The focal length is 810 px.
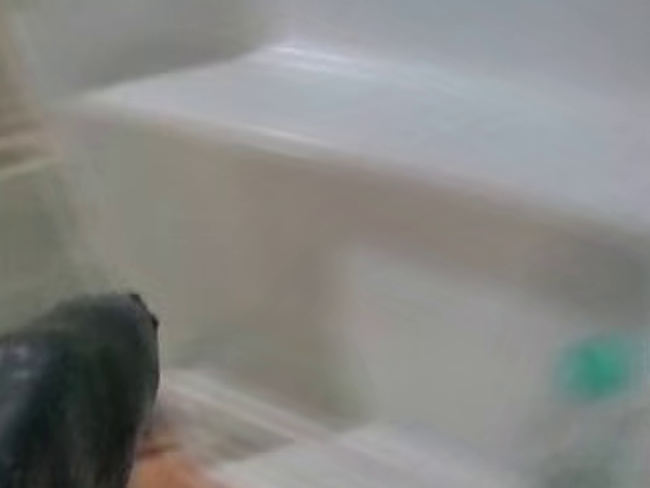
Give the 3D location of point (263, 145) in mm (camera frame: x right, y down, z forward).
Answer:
(-30, -48, 401)

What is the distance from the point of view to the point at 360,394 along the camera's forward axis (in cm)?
62.4

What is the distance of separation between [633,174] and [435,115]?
0.322 feet

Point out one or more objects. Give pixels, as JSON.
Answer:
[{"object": "small bottle", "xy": [575, 413]}]

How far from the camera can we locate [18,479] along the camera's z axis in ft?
0.20

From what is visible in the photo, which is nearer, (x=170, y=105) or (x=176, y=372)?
(x=170, y=105)

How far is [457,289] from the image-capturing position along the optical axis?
0.48 m

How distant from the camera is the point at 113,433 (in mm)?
83

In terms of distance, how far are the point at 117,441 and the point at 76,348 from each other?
14 millimetres

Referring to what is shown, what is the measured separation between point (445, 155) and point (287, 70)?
0.12 m

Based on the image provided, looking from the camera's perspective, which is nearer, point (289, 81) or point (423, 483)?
point (289, 81)

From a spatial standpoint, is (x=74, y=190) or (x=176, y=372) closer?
(x=74, y=190)

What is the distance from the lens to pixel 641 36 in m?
0.33

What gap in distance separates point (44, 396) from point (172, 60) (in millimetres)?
404

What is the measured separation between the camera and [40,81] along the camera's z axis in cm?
43.6

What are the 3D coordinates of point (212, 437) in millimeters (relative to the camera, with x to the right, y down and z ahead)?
(-90, 155, 633)

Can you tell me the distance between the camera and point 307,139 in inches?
15.24

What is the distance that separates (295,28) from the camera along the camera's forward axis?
1.412 ft
